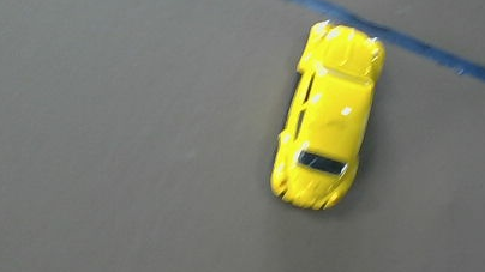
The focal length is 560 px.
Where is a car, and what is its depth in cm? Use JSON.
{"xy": [339, 66], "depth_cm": 31.6}
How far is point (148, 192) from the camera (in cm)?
30.4
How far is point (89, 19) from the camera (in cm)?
31.4
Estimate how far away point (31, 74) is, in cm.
30.1
